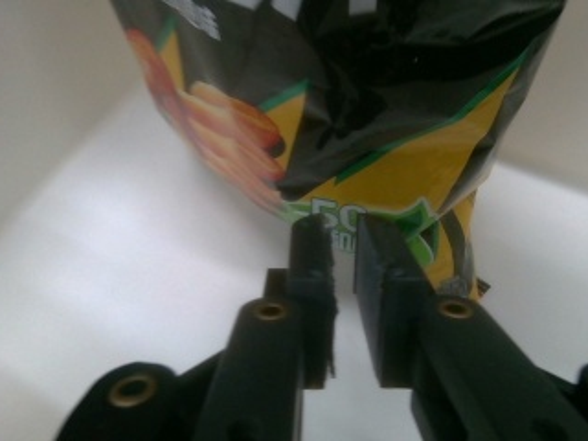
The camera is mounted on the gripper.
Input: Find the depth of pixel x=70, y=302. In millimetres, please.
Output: Roughly 162 millimetres
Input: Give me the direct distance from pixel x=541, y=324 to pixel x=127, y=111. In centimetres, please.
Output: Roughly 21.0 centimetres
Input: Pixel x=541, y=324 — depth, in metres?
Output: Roughly 0.146 metres
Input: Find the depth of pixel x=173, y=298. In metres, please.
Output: Roughly 0.160 metres
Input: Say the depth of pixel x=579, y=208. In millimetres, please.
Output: Roughly 163 millimetres
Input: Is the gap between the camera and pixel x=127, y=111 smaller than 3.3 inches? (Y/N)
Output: N
